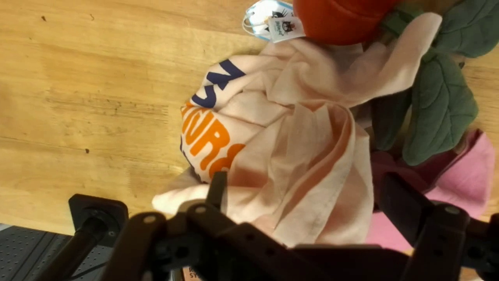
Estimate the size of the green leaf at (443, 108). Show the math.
True size ≈ 6.4 cm
Endpoints: (436, 153), (452, 60)
Size in pixels = √((452 - 436)² + (153 - 60)²) = 94 px
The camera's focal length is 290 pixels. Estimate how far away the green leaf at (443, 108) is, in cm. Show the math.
Depth = focal length · true size / size in pixels = 290 · 6.4 / 94 = 19.7 cm
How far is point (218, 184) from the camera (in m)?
0.138
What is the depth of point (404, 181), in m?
0.140
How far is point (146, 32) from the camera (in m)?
0.270
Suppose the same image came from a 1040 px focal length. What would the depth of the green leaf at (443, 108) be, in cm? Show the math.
Depth = focal length · true size / size in pixels = 1040 · 6.4 / 94 = 70.8 cm
